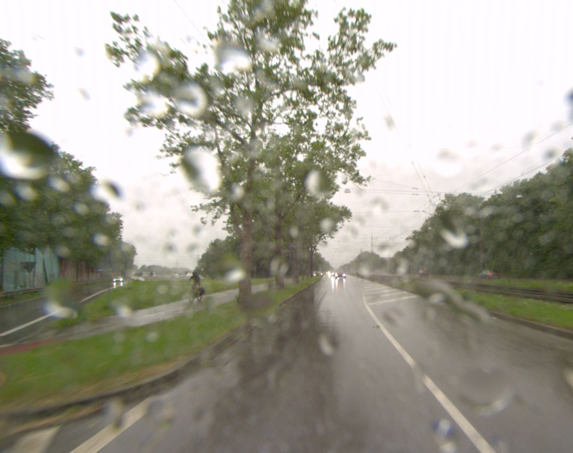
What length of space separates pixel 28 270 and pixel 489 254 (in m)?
62.3

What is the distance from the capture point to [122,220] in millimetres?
83374

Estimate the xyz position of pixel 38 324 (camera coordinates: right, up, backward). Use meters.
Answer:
(-9.87, -4.08, -15.97)

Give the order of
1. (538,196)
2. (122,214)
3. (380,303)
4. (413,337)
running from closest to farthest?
(413,337) → (380,303) → (538,196) → (122,214)

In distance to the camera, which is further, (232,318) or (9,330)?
(9,330)

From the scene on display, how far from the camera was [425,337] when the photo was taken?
8.04m

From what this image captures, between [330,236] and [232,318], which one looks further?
[330,236]

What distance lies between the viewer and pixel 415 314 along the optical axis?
11811 millimetres

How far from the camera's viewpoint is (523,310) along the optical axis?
9.05 meters

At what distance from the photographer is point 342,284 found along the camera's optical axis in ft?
232

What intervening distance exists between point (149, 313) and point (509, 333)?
1525 centimetres

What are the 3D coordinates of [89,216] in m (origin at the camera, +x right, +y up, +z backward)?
(-29.66, 1.03, -62.06)

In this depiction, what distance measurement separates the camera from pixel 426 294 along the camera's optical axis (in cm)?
1795

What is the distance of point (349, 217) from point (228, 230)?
84.7ft

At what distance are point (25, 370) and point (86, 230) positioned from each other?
163 feet

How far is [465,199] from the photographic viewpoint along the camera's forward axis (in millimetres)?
73349

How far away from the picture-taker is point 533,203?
46.0 meters

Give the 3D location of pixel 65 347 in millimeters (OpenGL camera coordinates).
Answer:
(-5296, -3004, -9474)

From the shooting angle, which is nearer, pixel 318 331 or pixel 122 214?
pixel 318 331

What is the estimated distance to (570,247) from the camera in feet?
125

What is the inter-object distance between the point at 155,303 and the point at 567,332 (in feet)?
68.8

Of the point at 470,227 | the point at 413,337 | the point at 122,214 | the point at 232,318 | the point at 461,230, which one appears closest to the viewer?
the point at 413,337

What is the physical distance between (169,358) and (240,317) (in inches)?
221
